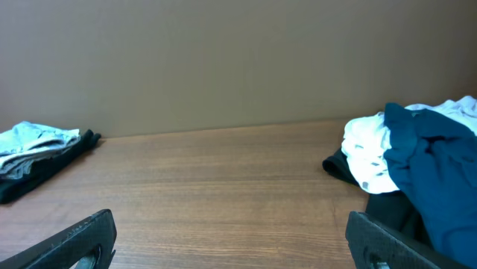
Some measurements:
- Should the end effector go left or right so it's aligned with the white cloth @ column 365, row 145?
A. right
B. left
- A
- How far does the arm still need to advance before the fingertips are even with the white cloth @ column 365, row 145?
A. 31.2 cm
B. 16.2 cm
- A
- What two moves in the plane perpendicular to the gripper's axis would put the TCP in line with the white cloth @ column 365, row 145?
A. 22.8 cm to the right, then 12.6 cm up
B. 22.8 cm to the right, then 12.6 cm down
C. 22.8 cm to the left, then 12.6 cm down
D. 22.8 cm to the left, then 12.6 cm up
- B
